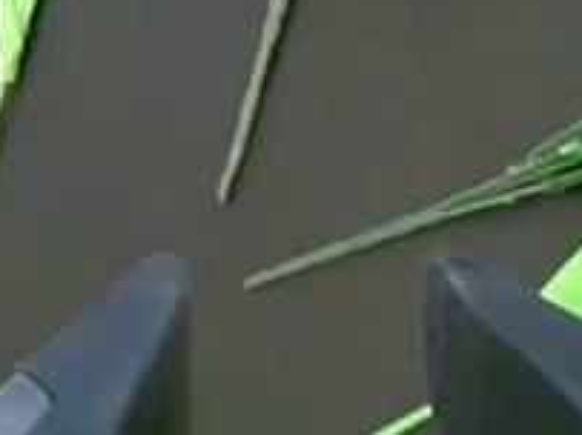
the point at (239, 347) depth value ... 374mm
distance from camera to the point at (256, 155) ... 376mm
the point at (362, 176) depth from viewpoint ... 345mm
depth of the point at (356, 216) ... 345mm
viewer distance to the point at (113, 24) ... 434mm
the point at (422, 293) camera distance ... 328mm
